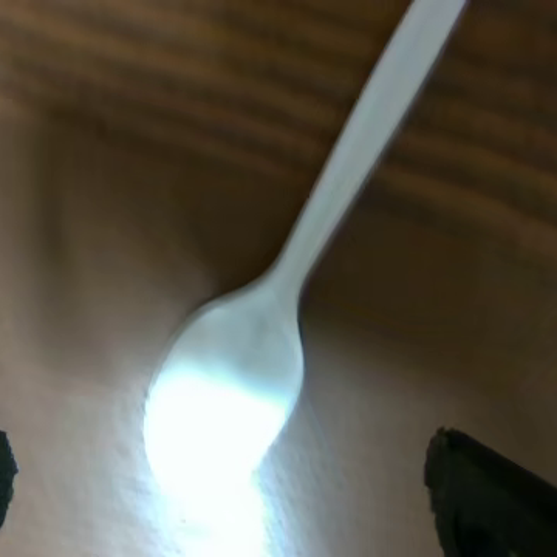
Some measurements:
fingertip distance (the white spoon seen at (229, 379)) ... 0.047 metres.
